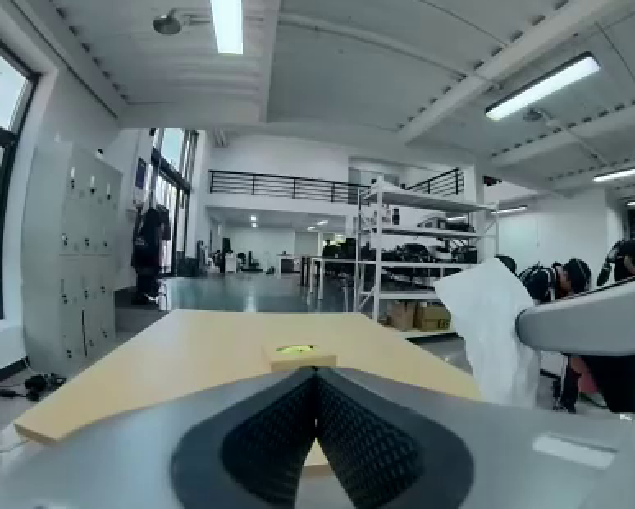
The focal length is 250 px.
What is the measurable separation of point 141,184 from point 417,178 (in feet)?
18.375

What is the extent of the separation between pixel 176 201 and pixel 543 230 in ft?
25.920

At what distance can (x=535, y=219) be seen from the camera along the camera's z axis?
4550 mm

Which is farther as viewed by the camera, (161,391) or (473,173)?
(473,173)

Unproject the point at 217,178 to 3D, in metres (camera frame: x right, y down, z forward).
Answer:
(-1.959, -1.496, 4.531)

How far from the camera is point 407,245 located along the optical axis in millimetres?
2924

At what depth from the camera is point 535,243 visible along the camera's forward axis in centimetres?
459.1

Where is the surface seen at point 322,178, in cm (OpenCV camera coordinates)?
(10.4, -159.5, 502.2)

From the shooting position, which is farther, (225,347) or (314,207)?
(314,207)

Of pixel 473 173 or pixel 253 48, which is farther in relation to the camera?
pixel 473 173

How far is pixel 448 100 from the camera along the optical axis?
7.194 feet

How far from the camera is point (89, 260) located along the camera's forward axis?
170.2cm

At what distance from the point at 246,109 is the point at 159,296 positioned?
273.8 cm

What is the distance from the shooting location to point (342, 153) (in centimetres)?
504.5

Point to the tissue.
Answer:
(506, 324)

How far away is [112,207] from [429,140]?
4.067 m

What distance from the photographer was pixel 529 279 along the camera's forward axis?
5.285 feet

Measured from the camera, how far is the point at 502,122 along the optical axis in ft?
8.136
